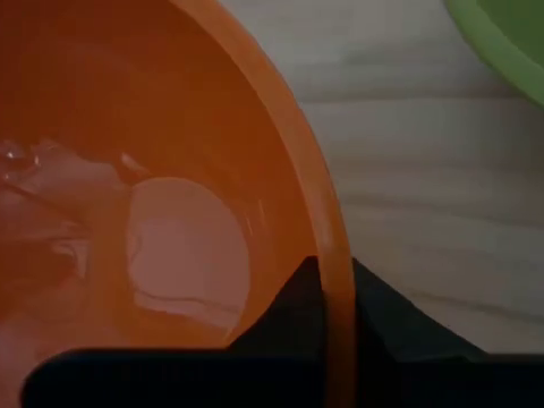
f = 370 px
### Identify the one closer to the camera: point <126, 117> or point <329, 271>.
point <329, 271>

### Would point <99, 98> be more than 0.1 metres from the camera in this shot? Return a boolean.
true

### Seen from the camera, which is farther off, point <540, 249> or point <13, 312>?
point <13, 312>

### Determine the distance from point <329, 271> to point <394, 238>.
0.115 metres

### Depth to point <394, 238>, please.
0.187 metres

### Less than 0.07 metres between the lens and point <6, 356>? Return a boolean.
false

